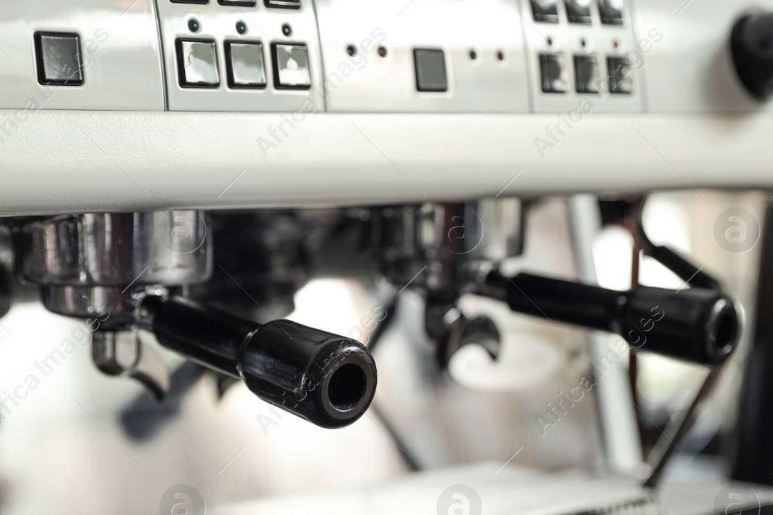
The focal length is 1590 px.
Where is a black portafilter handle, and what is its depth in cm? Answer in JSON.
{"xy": [631, 312], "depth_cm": 64.0}
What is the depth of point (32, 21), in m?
0.515
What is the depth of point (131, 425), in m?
0.706
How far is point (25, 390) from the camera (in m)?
0.675
